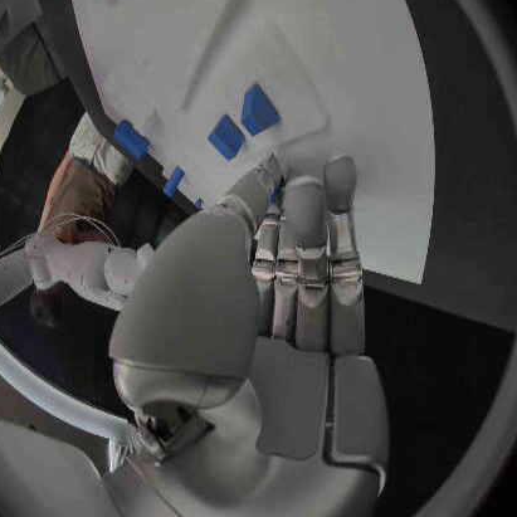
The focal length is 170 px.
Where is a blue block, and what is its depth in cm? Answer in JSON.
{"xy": [259, 115], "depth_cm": 7.7}
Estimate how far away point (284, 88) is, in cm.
7.1
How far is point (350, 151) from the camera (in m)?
0.083
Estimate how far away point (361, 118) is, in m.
0.065
